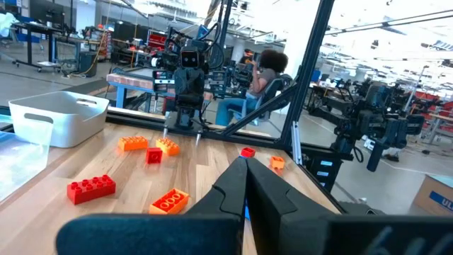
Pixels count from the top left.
(1) Guess how far the orange two-by-four studded brick located at (x=168, y=147) is from the lens. Say it as you would aloud.
Solution: Five hundred ninety-one millimetres.
(2) How much is the width of the red block located at (x=85, y=190)? Say it as you would aloud.
Solution: Thirty-two millimetres.
